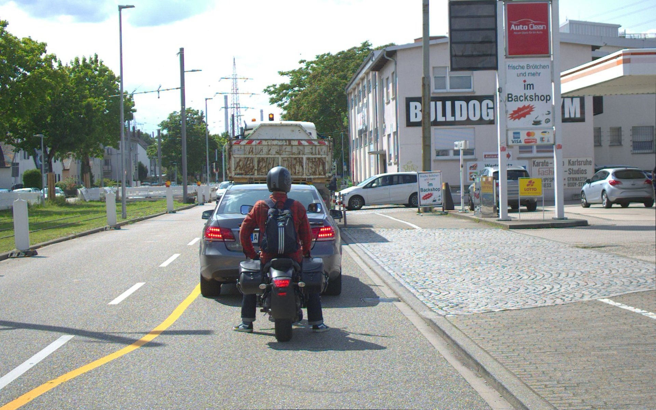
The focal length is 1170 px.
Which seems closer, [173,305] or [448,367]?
[448,367]

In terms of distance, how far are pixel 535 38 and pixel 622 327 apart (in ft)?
71.1

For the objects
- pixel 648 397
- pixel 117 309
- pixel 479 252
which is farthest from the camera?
pixel 479 252

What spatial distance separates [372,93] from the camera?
259ft

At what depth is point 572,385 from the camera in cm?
847

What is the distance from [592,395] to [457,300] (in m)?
6.57

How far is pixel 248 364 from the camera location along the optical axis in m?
10.0

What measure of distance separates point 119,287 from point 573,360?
9205 millimetres

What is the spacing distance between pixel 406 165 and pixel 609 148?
576 inches

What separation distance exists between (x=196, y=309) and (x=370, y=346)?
3.72 meters

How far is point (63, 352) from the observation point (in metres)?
10.5

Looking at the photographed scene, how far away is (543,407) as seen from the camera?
764cm

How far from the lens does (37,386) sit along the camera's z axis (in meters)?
8.77

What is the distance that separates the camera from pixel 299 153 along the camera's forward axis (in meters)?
28.0

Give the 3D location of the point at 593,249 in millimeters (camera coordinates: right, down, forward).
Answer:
(5051, 920, 22105)

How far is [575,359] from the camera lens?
31.2 feet

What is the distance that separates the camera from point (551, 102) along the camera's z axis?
32.1 m

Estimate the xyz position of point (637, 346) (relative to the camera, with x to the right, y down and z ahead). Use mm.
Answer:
(2668, 1239, 10030)

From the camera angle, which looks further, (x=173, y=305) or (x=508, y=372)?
(x=173, y=305)

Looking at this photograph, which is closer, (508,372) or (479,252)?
(508,372)

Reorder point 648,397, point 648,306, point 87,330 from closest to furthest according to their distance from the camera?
point 648,397 < point 87,330 < point 648,306

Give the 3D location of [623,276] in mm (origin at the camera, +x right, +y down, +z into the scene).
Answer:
(4108, 1039, 16182)

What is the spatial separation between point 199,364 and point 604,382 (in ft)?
11.2
